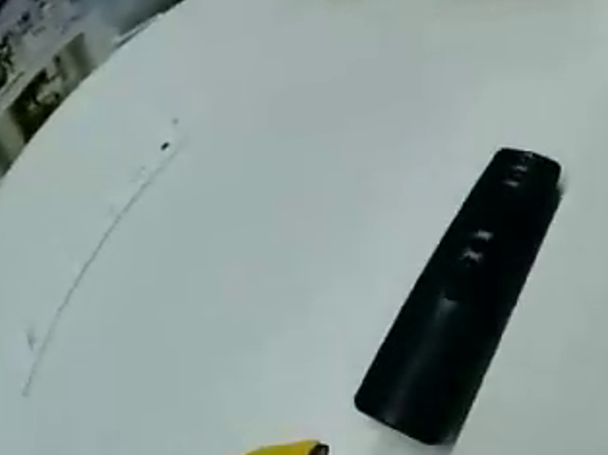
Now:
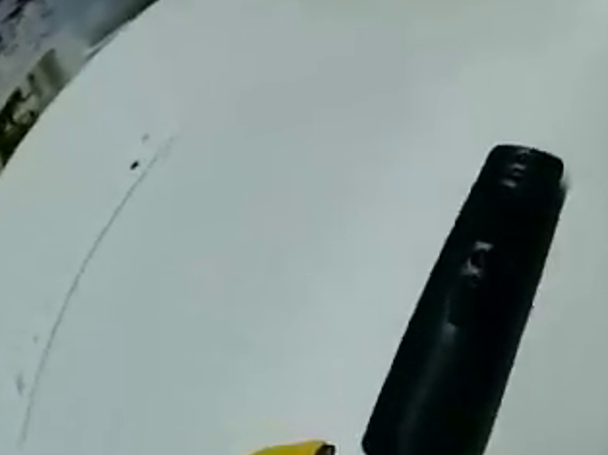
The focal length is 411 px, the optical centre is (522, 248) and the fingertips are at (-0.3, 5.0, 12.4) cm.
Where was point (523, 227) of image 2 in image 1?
[520, 221]
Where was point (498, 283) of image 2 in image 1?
[493, 269]
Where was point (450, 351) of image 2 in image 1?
[446, 322]
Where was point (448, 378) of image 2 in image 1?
[442, 345]
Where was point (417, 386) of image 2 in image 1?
[411, 352]
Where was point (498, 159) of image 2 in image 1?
[502, 161]
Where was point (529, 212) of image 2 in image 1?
[527, 208]
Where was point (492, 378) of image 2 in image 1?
[482, 350]
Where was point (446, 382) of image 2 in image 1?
[440, 349]
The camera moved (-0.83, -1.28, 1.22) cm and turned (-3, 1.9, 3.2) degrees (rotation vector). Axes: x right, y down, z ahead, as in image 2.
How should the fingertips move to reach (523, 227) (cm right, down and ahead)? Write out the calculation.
Match in image 1: (520, 221)
Lens distortion: small
With the camera's turn undone = (520, 221) rotated by (3, -1.9, -3.2) degrees = (504, 200)
Parallax in y = 200 - 227 = -27 px
Pixels from centre = 200 - 248 = -48 px
Depth = (focal length * move down - pixels from centre * move ahead) / parallax = (411 * (-1.28) - (-48) * 1.22) / (-27) = (-526.08 - (-58.56)) / (-27) = -467.52 / (-27) = 17.3 cm
Right of the camera = (x - centre x) * depth / focal length = (523 - 522) * 17.3 / 411 = 0.0 cm
Down from the camera = (y - centre y) * depth / focal length = (227 - 248) * 17.3 / 411 = -0.9 cm
Offset = (right, down, depth) - fingertips = (0.0, -0.9, 17.3) - (-0.3, 5.0, 12.4) = (0.3, -5.9, 4.9) cm
Would closing now pinch that exact spot? no
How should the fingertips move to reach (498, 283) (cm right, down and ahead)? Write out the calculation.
Match in image 1: (493, 269)
Lens distortion: small
With the camera's turn undone = (493, 269) rotated by (3, -1.9, -3.2) degrees = (480, 249)
Parallax in y = 249 - 283 = -34 px
Pixels from centre = 249 - 248 = 1 px
Depth = (focal length * move down - pixels from centre * move ahead) / parallax = (411 * (-1.28) - 1 * 1.22) / (-34) = (-526.08 - 1.22) / (-34) = -527.3 / (-34) = 15.5 cm
Right of the camera = (x - centre x) * depth / focal length = (498 - 522) * 15.5 / 411 = -0.9 cm
Down from the camera = (y - centre y) * depth / focal length = (283 - 248) * 15.5 / 411 = 1.3 cm
Offset = (right, down, depth) - fingertips = (-0.9, 1.3, 15.5) - (-0.3, 5.0, 12.4) = (-0.6, -3.7, 3.1) cm
Would closing now pinch that exact spot? no
